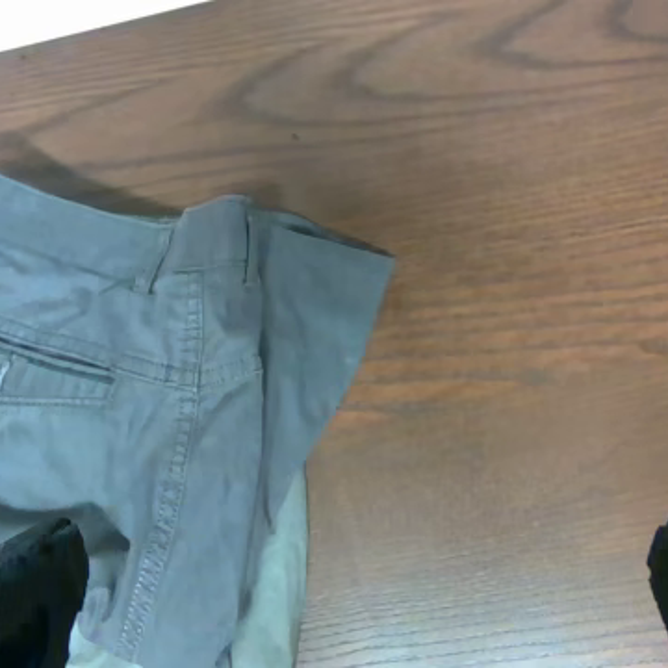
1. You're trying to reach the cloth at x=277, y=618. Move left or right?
left
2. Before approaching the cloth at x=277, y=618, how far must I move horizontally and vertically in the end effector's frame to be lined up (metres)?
left by 0.054m / down by 0.231m
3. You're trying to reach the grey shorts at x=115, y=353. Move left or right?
left
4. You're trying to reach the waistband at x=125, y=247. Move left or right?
left
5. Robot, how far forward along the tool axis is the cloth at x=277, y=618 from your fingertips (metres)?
approximately 0.172m
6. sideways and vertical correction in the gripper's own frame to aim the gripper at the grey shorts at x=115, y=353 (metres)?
left by 0.137m / down by 0.080m
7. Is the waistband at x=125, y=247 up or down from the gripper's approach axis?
down
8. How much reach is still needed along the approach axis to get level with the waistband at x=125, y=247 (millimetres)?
approximately 276mm
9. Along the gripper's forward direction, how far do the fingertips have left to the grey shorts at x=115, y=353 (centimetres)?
approximately 21.8cm
